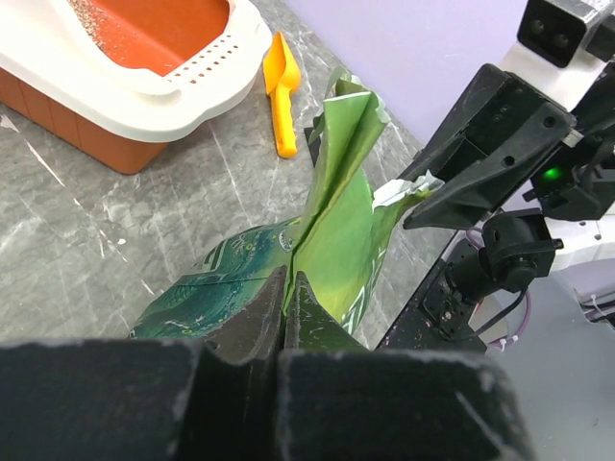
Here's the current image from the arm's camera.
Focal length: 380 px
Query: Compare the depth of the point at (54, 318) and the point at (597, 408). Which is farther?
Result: the point at (597, 408)
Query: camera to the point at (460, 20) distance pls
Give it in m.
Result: approximately 0.654 m
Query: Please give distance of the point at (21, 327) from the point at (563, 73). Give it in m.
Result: approximately 0.421 m
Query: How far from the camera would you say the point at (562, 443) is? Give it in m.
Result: approximately 0.495 m
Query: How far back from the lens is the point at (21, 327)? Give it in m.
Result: approximately 0.282 m
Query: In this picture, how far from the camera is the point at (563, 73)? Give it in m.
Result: approximately 0.238 m
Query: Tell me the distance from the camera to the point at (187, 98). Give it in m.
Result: approximately 0.333 m
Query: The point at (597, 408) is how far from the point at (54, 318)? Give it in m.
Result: approximately 0.729 m
